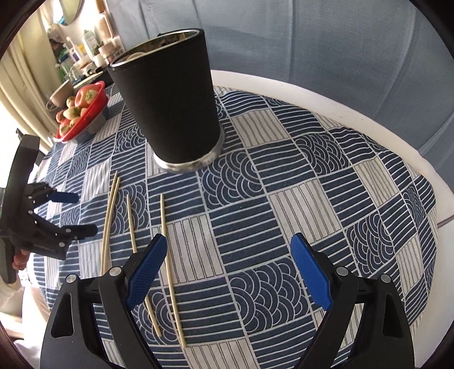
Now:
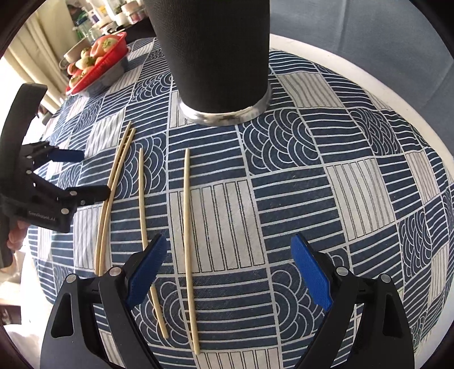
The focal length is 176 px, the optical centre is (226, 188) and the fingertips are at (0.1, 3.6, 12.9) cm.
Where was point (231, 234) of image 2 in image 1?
[197, 254]
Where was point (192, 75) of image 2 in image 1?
[158, 133]
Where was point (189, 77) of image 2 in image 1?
[156, 135]
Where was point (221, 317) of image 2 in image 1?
[197, 315]
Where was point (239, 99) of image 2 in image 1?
[197, 149]
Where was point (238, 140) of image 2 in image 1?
[198, 184]
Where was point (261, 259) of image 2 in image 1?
[220, 270]
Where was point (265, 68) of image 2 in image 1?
[215, 121]
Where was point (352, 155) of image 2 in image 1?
[294, 181]
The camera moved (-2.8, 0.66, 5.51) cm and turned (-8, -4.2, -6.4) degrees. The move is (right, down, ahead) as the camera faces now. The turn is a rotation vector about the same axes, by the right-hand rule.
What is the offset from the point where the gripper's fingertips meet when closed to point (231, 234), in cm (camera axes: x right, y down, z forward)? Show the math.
In image 1: (197, 254)
Lens distortion: too large to triangulate
Depth by eye ≈ 13.4 cm
Right of the camera = (x - centre x) × depth / focal length = (231 - 226) × 13.4 / 176 = 0.4 cm
Down from the camera = (y - centre y) × depth / focal length = (234 - 188) × 13.4 / 176 = 3.5 cm
Offset = (right, down, depth) - fingertips = (0.4, 3.5, 13.4) - (0.1, 3.6, 12.9) = (0.3, -0.1, 0.5) cm
Would the fingertips close on that exact spot? yes
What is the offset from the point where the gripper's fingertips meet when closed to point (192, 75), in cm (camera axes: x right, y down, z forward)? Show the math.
In image 1: (158, 133)
Lens distortion: too large to triangulate
Depth by eye ≈ 12.7 cm
Right of the camera ≈ -2.9 cm
Down from the camera ≈ -9.8 cm
Offset = (right, down, depth) - fingertips = (-2.9, -9.8, 12.7) - (0.1, 3.6, 12.9) = (-3.0, -13.4, -0.2) cm
Would the fingertips close on that exact spot? no
